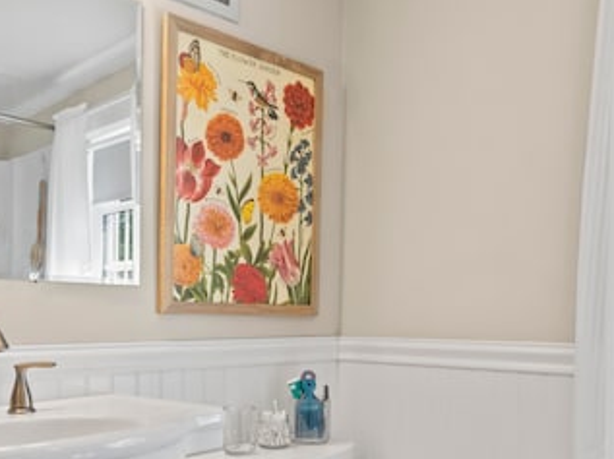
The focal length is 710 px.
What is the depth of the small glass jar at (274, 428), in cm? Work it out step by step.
Edges: (274, 407), (274, 449)
Actual span ≈ 10.4 cm
Apparent span = 449 − 407 = 42 px
Distance from the camera = focal length × actual span ÷ apparent span = 710 × 10.4 ÷ 42 = 175.8 cm
